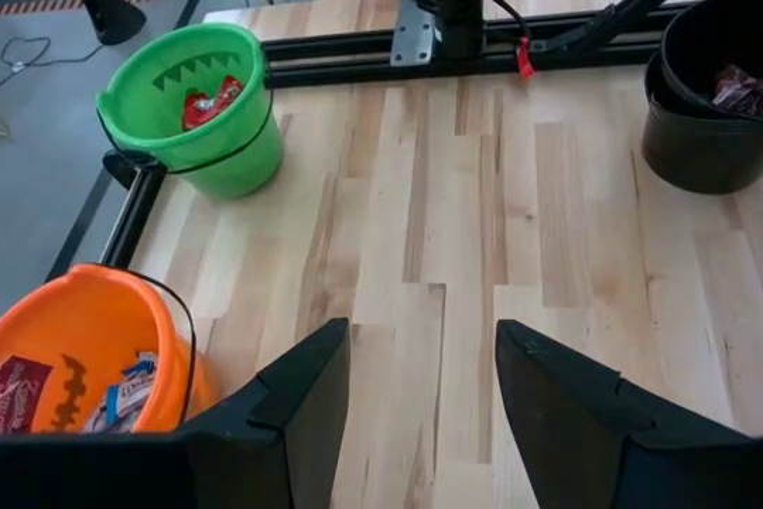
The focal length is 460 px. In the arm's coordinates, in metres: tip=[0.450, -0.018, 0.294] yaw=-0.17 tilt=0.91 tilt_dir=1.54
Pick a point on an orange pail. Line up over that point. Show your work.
Orange pail: at (57, 348)
Going straight down, the gripper lands at: (461, 476)
Gap right in the image ~ -0.326 m
Gap up in the image ~ 0.092 m
Image right, in the arm's axes = (cos(yaw), sin(yaw)) = (cos(-0.17), sin(-0.17)) = (0.986, -0.169)
Image up, in the arm's axes = (-sin(yaw), cos(yaw)) = (0.169, 0.986)
Move = gap right * image right + gap up * image up = -0.326 * (0.986, -0.169) + 0.092 * (0.169, 0.986) = (-0.306, 0.146) m
Target = tip + move = (0.450, -0.018) + (-0.306, 0.146) = (0.144, 0.128) m
Length of the move = sqrt((-0.306)**2 + 0.146**2) = 0.339 m
Lined up to begin with (within 0.02 m)? 0.339 >= 0.02, so no
